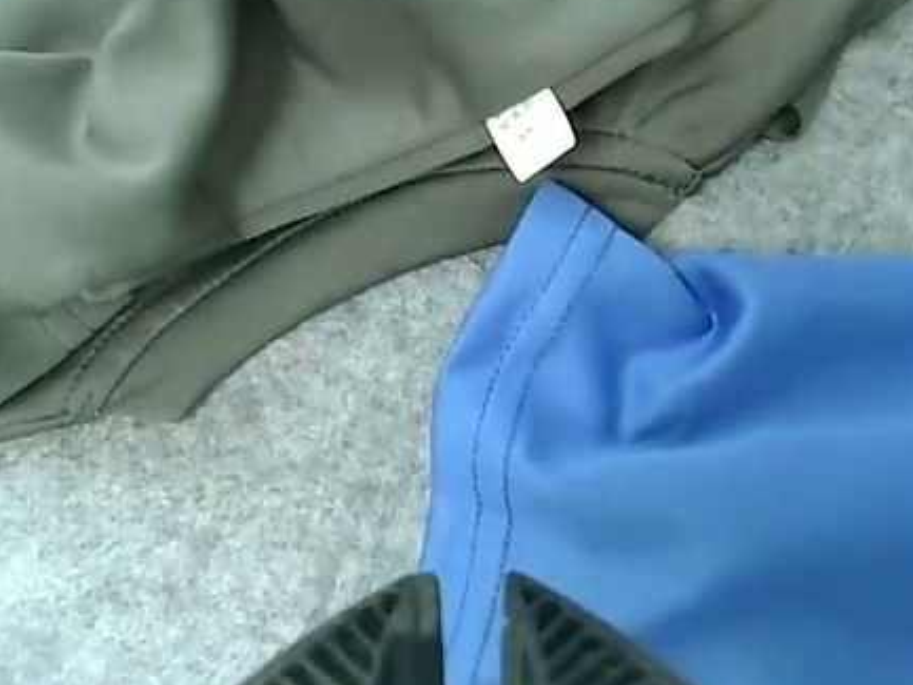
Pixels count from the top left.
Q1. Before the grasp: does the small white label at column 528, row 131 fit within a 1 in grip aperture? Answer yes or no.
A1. yes

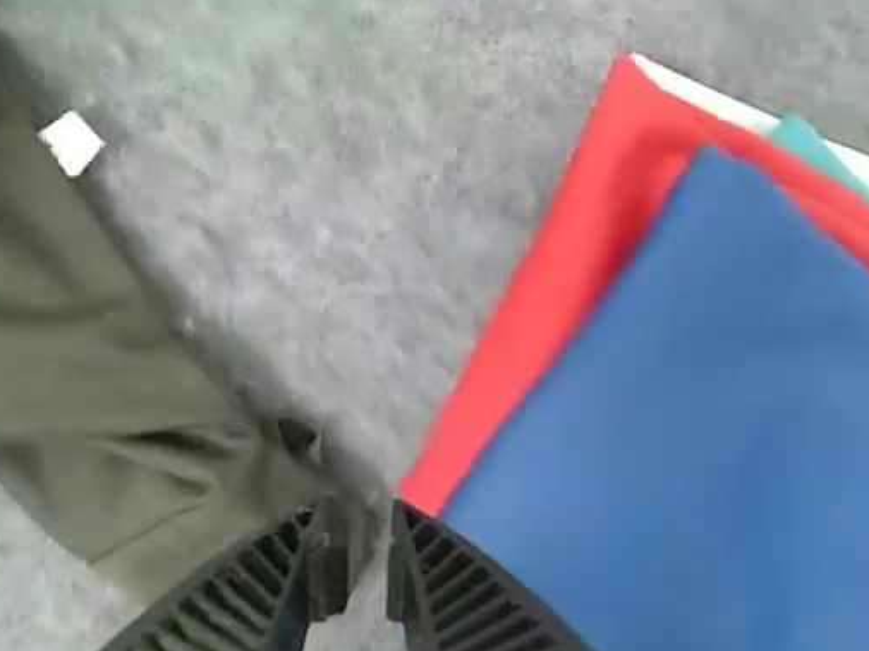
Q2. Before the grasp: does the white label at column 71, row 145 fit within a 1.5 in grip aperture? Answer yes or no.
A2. yes

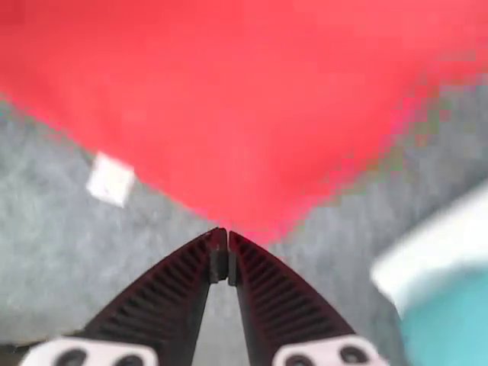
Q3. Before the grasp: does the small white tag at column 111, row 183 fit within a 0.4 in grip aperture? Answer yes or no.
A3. no

